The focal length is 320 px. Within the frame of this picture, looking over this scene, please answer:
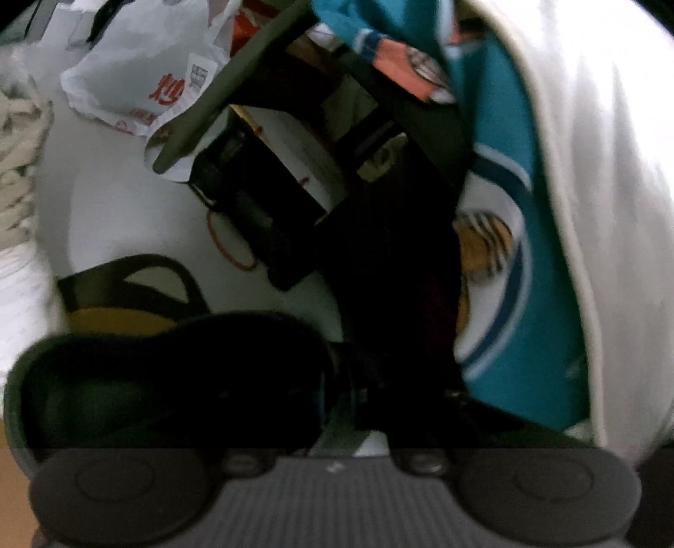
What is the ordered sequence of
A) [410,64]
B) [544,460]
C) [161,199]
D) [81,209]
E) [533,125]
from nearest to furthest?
[544,460], [533,125], [410,64], [81,209], [161,199]

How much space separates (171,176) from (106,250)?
15.8cm

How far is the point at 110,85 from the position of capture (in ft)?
0.79

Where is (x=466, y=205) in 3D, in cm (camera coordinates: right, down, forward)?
(7.7, -5.4, 16.5)

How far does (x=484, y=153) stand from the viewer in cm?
14.1

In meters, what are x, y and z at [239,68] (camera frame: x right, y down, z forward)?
(-0.101, -0.245, 0.256)

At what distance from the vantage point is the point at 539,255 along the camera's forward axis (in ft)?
0.56

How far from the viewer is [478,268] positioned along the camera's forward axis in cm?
17.4

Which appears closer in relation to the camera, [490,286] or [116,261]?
[490,286]

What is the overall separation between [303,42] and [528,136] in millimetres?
650

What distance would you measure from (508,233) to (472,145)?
2.08 inches

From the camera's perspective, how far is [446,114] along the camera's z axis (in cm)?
16.4

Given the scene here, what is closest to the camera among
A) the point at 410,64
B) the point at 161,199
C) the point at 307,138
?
the point at 410,64

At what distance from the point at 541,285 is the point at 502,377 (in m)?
0.07

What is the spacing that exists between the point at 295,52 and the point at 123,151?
14.90 inches

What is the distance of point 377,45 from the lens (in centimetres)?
15.0

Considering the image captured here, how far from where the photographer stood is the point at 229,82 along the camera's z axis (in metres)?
0.27

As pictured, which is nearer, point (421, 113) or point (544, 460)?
point (544, 460)

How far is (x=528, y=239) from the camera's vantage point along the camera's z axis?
0.17 metres

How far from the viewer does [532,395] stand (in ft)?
0.68

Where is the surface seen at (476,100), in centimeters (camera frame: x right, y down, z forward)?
(8.1, -11.2, 13.8)

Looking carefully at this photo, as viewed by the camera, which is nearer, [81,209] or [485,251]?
[485,251]

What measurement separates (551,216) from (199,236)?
34.9cm
